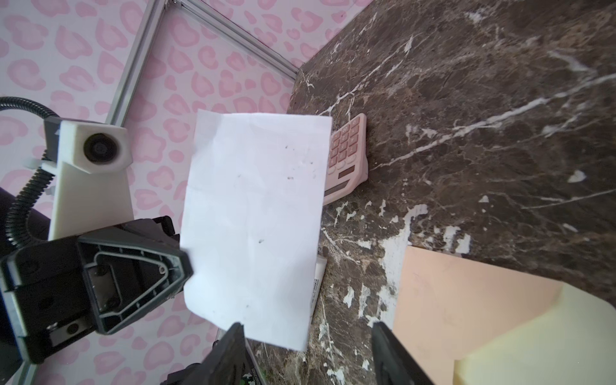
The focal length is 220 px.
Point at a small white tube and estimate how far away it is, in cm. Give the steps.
Location: (321, 270)
Opposite edges: (313, 314), (322, 256)
Apparent size = √((322 − 313)² + (314 − 256)²) = 59 px
Physical size ≈ 8.4 cm
Depth = focal length × physical size ÷ apparent size = 220 × 8.4 ÷ 59 = 31.3 cm
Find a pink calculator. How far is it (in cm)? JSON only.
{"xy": [347, 166], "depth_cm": 31.3}
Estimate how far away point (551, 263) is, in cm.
14.5
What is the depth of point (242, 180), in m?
0.13
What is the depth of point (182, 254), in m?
0.13
